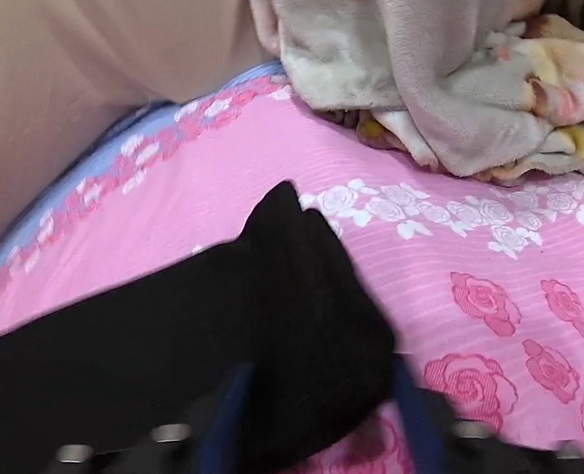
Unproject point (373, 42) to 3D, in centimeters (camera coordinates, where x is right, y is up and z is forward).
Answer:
(5.6, 14.7, 22.3)

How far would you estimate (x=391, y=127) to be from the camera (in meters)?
0.222

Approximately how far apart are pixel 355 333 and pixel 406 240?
0.197 ft

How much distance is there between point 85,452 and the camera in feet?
0.212

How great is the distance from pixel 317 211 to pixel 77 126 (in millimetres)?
416

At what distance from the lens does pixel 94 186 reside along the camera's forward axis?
39.3 centimetres

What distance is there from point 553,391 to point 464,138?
144 mm

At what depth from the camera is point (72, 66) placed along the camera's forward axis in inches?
13.12

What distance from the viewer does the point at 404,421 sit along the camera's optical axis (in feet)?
0.283

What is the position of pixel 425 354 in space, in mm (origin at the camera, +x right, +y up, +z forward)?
(48, -42, 114)

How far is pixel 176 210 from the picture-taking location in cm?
25.5

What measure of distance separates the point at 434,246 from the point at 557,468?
0.117 m

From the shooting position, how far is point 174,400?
0.131 metres

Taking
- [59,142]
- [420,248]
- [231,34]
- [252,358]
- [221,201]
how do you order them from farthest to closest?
[59,142]
[231,34]
[221,201]
[420,248]
[252,358]

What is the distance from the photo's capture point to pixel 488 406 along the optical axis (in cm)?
9.0

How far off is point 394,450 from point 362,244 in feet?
0.314

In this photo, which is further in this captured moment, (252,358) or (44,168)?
(44,168)

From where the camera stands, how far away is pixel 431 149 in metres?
0.201

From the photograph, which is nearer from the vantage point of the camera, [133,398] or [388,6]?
[133,398]

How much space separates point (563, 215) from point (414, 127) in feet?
0.365

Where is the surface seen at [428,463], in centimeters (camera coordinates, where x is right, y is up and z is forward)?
(3.2, -5.3, 6.5)

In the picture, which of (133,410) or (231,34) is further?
(231,34)

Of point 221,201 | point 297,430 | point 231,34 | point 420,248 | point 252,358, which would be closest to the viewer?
point 297,430
